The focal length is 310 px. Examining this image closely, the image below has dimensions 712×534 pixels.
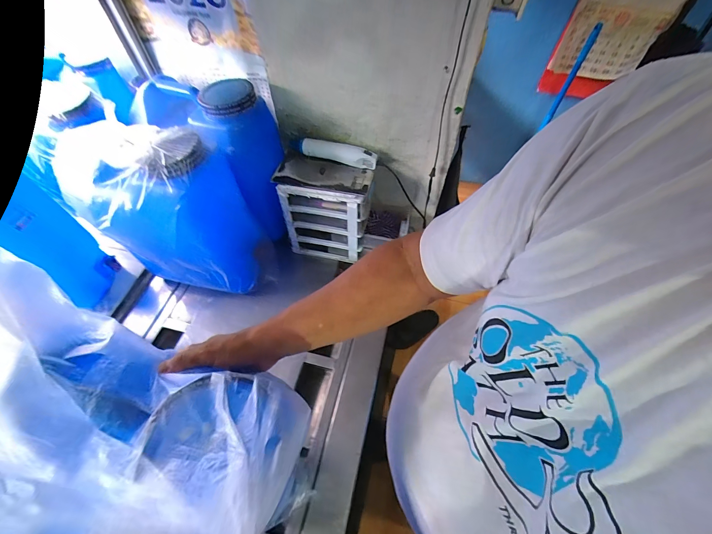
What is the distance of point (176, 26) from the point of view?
2.142 ft

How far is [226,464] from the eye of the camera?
228 mm

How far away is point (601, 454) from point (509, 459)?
0.279ft

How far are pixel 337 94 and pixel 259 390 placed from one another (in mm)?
594

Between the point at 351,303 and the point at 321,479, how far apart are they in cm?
46.6

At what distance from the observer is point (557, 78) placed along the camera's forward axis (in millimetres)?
1308

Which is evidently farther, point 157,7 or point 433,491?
point 157,7

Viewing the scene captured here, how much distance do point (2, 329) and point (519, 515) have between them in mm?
455

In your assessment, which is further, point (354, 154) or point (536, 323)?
point (354, 154)

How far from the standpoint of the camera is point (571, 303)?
0.625 ft

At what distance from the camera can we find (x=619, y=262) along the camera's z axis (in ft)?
0.565

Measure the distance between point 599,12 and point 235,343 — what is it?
1.549 m

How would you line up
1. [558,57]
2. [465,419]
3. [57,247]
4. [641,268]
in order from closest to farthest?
1. [641,268]
2. [465,419]
3. [57,247]
4. [558,57]

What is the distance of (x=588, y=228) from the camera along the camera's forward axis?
0.605 feet

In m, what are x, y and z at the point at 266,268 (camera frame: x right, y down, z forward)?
(-0.245, 0.003, 0.851)

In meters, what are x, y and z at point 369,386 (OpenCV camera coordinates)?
(0.032, 0.280, 0.729)

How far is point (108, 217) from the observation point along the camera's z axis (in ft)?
1.742

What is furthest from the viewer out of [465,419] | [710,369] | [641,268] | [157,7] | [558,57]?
[558,57]

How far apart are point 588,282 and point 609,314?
0.021 metres

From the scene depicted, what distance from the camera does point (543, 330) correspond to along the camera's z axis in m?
0.206

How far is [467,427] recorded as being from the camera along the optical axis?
28.8 cm

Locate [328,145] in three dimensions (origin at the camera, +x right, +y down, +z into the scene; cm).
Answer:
(-6.4, -28.5, 72.8)
